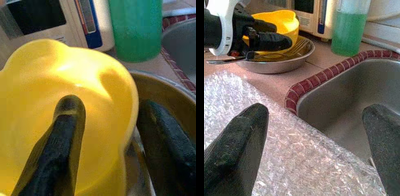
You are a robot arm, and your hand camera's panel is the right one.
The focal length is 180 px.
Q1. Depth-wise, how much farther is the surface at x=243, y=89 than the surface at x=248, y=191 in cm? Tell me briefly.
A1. It's 15.4 centimetres deeper.

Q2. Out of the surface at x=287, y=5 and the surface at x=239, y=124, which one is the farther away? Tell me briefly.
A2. The surface at x=287, y=5, it's more distant.

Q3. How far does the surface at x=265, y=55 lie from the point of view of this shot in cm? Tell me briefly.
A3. 29.0 centimetres from the camera.

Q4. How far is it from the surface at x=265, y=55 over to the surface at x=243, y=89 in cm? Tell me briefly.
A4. 8.7 centimetres or so.

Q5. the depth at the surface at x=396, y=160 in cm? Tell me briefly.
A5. Looks like 6.9 centimetres.

